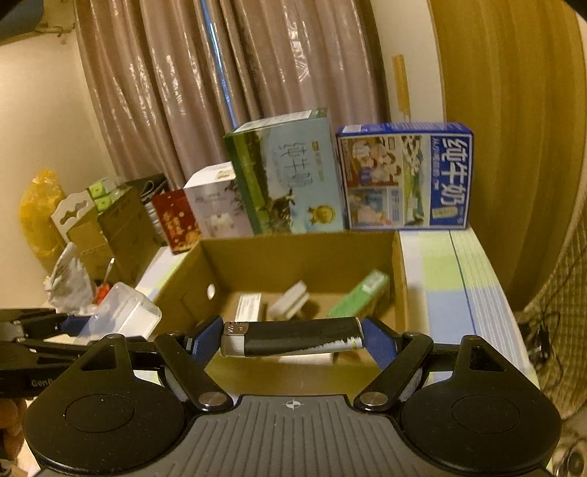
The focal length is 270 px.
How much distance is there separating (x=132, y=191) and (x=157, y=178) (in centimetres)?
27.4

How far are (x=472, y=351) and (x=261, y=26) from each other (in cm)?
153.2

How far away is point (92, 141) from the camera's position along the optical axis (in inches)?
59.07

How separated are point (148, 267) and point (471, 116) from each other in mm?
1524

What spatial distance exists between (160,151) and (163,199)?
1.111m

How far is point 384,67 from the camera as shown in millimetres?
1066

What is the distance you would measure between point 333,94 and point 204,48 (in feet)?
2.445

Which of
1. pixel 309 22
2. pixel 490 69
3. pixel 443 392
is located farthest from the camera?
pixel 309 22

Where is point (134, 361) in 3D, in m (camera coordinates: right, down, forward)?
(-0.055, 0.037, 0.078)

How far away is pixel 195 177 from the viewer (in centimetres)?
59.7

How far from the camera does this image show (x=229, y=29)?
1.017 m

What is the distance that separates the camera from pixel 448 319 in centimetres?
37.7

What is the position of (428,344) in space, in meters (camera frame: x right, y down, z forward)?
(0.047, 0.032, 0.083)

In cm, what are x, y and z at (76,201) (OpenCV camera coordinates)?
(-127.0, -30.4, 120.5)

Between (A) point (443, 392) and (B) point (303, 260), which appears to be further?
(B) point (303, 260)

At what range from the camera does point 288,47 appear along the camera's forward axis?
1077 millimetres

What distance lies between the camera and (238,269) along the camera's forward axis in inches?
19.19

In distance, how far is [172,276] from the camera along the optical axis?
1.304 feet

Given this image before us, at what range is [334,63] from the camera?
3.703ft

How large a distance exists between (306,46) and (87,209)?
1.479 meters

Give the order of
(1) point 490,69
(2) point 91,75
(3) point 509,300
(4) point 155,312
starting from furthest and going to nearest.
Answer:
(2) point 91,75 > (3) point 509,300 > (1) point 490,69 > (4) point 155,312

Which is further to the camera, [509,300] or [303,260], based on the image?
[509,300]

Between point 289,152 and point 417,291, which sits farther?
point 289,152
